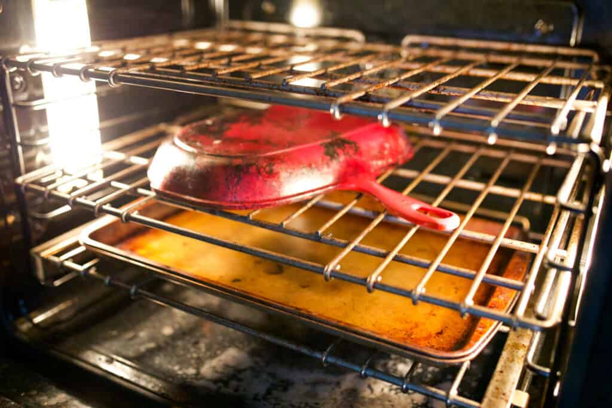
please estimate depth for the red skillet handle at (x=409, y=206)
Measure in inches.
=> Approx. 34.5 inches
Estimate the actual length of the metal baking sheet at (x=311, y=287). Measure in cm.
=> Approx. 45.9 centimetres
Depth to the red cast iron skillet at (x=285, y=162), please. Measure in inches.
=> Approx. 35.5 inches
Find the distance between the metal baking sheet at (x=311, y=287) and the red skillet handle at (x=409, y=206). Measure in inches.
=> Approx. 5.4 inches
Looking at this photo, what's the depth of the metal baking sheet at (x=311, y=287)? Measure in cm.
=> Approx. 92.0 centimetres
